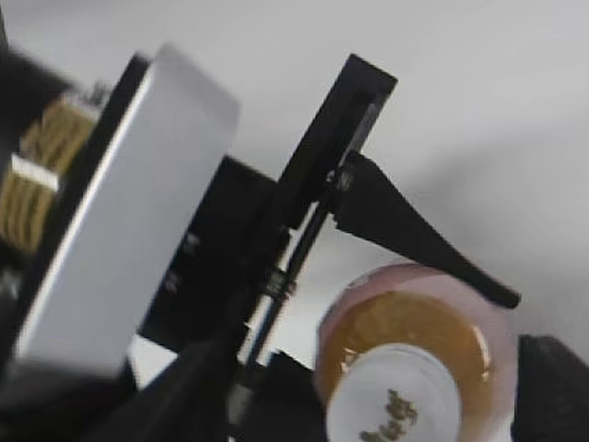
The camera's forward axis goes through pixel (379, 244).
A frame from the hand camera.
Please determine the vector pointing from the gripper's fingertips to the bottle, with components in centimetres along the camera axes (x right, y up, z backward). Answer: (1.0, 0.0, -3.5)
